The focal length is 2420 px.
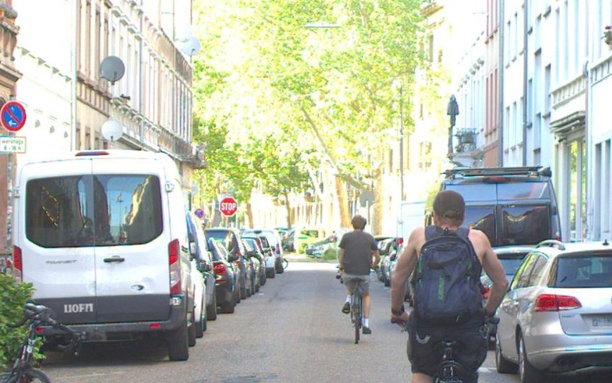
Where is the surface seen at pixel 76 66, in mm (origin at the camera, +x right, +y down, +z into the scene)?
(-5092, -2738, 53801)

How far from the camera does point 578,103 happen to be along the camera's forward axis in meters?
60.7

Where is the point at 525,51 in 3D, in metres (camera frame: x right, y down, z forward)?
(7.11, -4.47, 78.34)

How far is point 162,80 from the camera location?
259 feet

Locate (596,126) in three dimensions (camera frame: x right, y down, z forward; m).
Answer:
(6.72, -1.50, 55.83)

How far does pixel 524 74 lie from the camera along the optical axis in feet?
257

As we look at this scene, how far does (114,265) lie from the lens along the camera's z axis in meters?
28.1

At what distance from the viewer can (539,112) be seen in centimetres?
7502

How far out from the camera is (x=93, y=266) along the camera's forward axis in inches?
1106

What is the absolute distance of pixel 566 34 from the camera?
64.1 m

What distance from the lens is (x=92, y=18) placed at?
57559 mm

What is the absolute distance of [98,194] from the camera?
28226 mm
